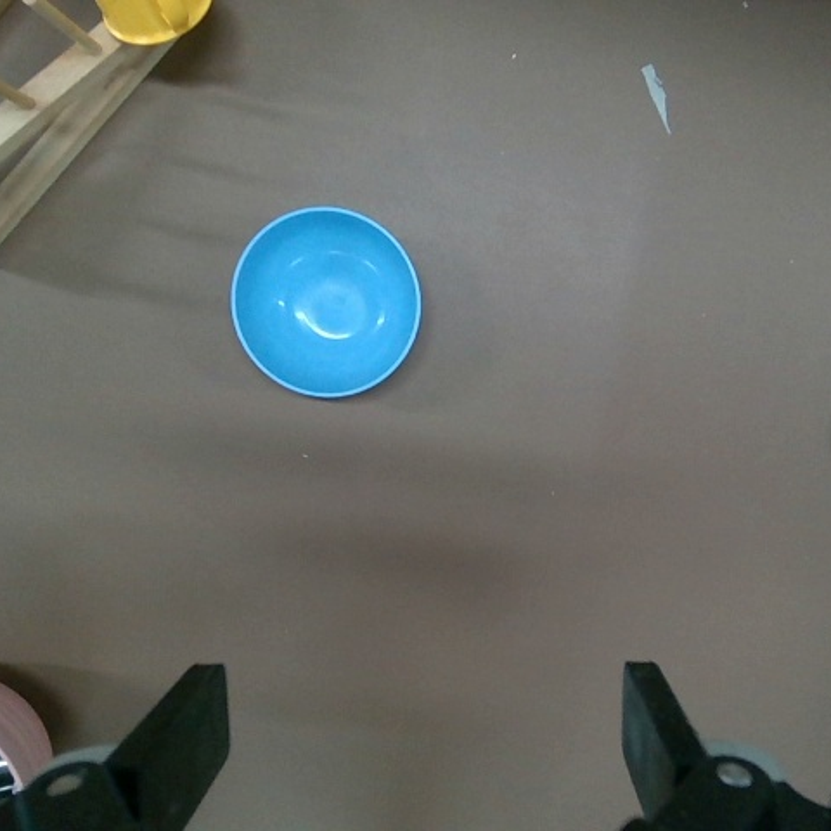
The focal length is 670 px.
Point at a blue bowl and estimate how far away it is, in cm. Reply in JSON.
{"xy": [328, 295], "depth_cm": 51.3}
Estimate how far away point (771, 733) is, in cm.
60.6
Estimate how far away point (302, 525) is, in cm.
55.5
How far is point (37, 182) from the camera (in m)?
0.49
